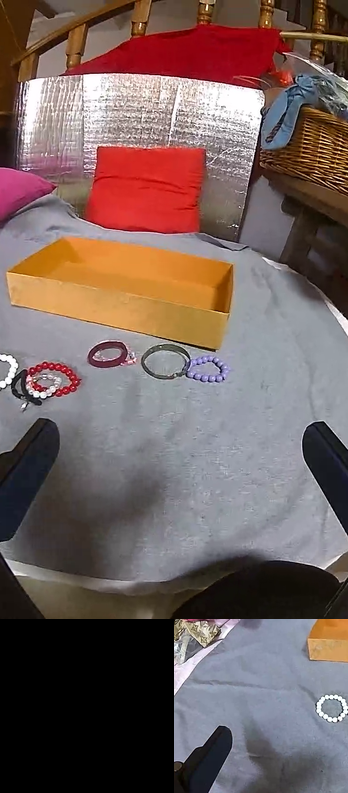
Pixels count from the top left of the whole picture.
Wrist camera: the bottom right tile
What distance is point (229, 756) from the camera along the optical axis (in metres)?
0.339

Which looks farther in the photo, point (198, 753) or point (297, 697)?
point (297, 697)

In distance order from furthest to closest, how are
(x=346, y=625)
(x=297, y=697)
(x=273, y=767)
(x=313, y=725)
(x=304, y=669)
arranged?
(x=346, y=625) → (x=304, y=669) → (x=297, y=697) → (x=313, y=725) → (x=273, y=767)

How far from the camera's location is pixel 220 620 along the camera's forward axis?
2.444 feet

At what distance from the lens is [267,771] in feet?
0.982

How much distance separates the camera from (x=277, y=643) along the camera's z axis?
55.0 cm

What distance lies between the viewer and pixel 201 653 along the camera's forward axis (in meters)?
0.711

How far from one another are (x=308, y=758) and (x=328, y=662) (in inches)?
9.90

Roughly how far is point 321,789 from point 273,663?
0.348 metres

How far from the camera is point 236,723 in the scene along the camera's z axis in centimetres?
38.3

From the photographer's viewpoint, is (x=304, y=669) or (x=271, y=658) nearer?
(x=304, y=669)

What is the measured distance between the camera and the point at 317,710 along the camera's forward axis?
0.329m

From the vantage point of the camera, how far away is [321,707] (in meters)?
0.333

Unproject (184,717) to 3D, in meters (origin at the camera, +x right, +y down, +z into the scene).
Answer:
(-0.204, 0.037, 0.449)

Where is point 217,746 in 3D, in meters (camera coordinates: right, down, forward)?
(-0.026, 0.024, 0.102)

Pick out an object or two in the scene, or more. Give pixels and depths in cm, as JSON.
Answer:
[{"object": "grey cloth", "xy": [263, 685], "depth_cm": 43.8}]

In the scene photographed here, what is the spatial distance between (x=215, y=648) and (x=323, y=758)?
54.4 cm
